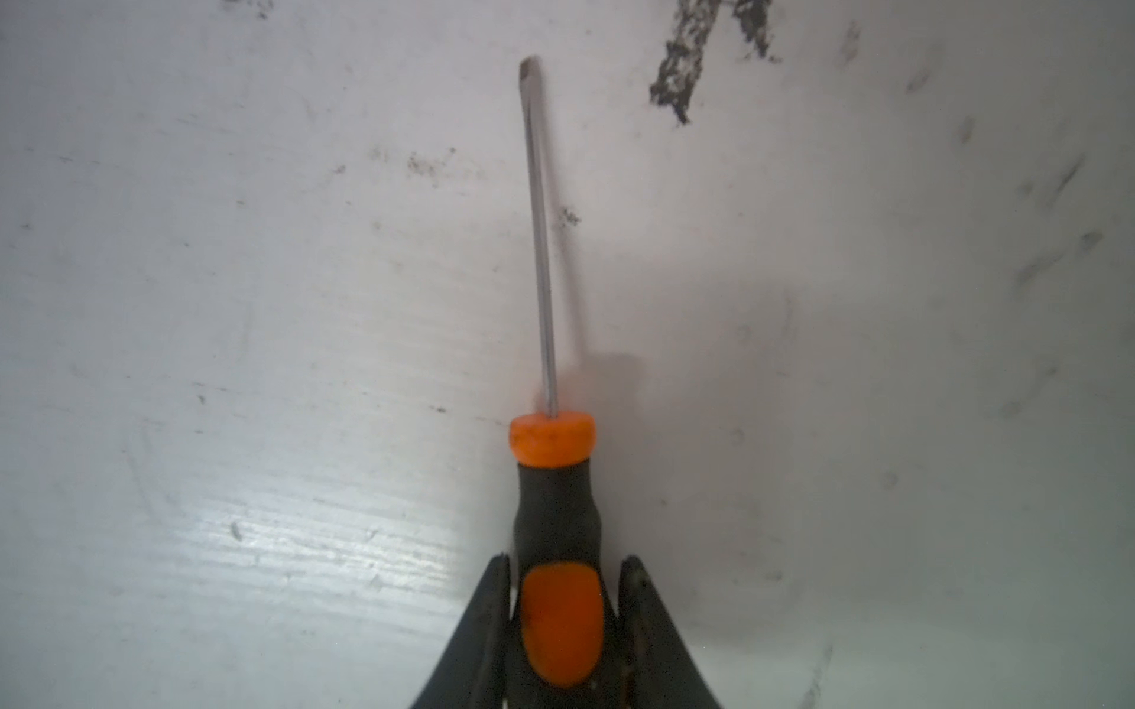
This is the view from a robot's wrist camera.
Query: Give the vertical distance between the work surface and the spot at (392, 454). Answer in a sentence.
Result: The spot at (392, 454) is 0.0 inches above the work surface.
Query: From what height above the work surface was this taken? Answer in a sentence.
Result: The lens's height over the work surface is 3.6 inches.
